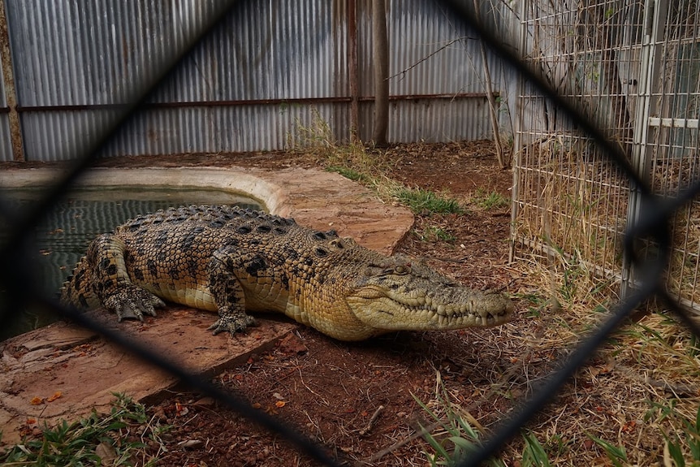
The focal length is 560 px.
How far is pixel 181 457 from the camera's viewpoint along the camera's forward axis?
2.00 meters

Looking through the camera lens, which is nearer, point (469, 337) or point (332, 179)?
point (469, 337)

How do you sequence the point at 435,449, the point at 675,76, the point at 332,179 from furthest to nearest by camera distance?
1. the point at 332,179
2. the point at 675,76
3. the point at 435,449

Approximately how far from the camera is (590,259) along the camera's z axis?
3363 millimetres

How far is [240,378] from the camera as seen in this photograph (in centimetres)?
256

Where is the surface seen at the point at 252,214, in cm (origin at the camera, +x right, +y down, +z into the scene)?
(-63, -12, 364)

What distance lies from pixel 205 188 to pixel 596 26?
6.32m

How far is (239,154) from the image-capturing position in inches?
402

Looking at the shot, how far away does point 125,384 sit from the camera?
231 cm

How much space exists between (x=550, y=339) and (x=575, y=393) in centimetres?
53

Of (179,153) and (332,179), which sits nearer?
(332,179)

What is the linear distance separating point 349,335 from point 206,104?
826 cm

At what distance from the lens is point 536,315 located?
3.06 m

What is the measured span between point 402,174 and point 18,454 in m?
6.51

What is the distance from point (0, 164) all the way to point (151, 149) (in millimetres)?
2367

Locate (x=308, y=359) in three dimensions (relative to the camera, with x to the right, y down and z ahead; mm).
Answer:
(-202, 620, 2781)

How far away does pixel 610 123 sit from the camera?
10.3ft

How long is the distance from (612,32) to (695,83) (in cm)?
60

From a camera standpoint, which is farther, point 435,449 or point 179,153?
point 179,153

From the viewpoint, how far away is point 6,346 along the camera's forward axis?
279 cm

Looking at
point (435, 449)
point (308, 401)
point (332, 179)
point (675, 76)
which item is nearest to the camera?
point (435, 449)

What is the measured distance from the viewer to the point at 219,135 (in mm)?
10375

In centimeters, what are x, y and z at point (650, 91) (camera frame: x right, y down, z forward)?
(151, -72, 284)
